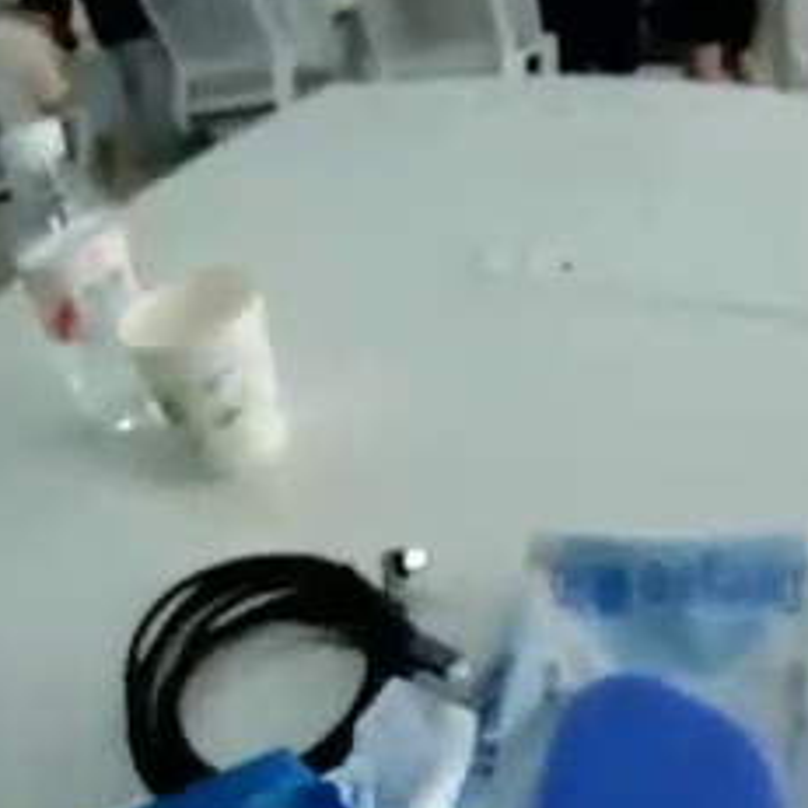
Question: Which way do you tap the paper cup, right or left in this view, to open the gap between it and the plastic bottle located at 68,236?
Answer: Right

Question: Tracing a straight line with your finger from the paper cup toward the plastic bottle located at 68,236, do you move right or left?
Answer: Left

